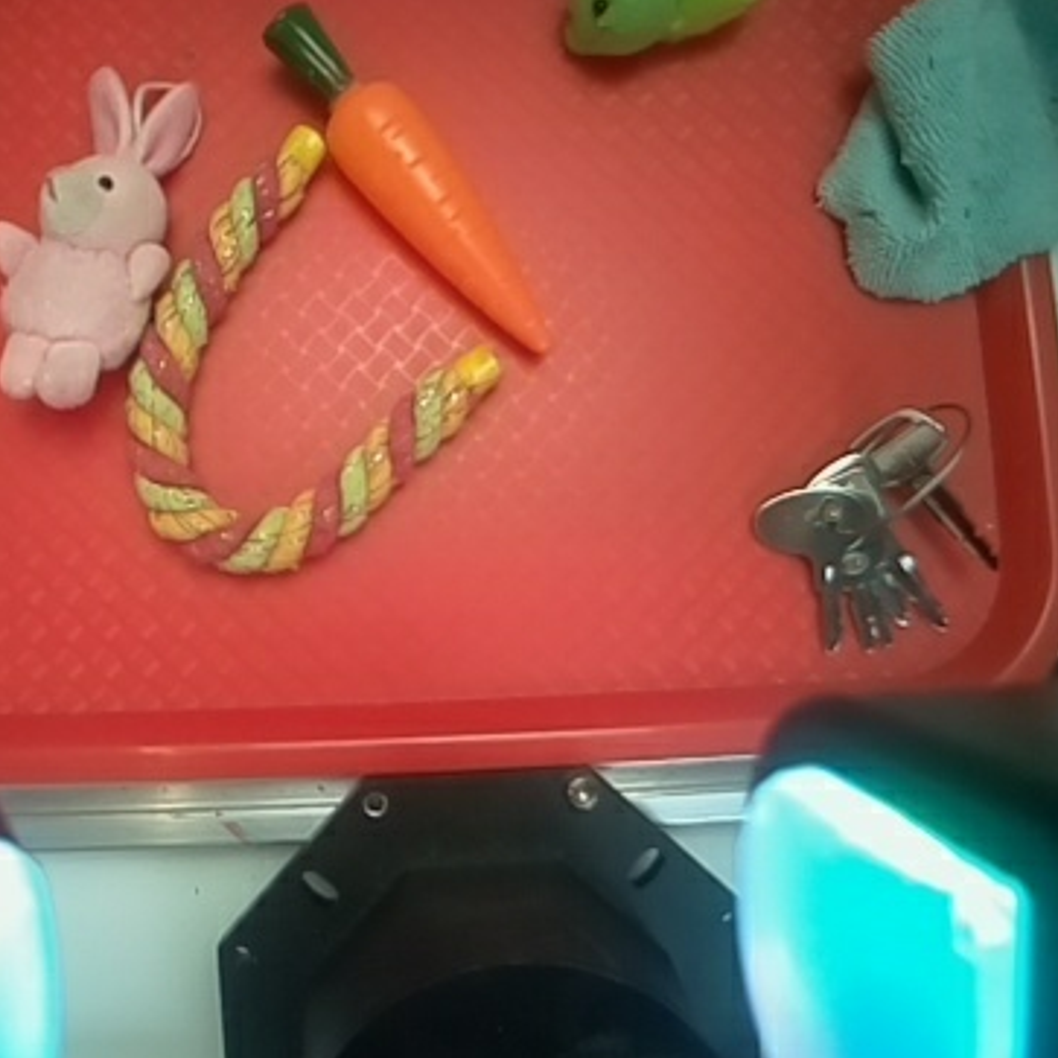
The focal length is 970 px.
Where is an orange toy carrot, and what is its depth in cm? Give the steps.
Pixel: (429, 205)
Edges: (271, 21), (547, 322)
Span in pixels = √((547 − 271)² + (322 − 21)²) = 408 px
Physical span ≈ 12.4 cm
Distance = focal length × physical span / span in pixels = 970 × 12.4 / 408 = 29.5 cm
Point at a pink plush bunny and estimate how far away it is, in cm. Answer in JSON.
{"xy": [80, 243], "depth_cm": 27.5}
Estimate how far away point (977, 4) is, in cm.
27.1
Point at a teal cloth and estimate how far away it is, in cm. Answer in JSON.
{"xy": [963, 120], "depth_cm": 27.8}
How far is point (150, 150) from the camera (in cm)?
29.3
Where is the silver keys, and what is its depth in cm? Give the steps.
Pixel: (867, 531)
Edges: (837, 459), (945, 625)
Span in pixels = √((945 − 837)² + (625 − 459)²) = 198 px
Physical span ≈ 6.1 cm
Distance = focal length × physical span / span in pixels = 970 × 6.1 / 198 = 29.9 cm
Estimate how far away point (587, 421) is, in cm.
29.5
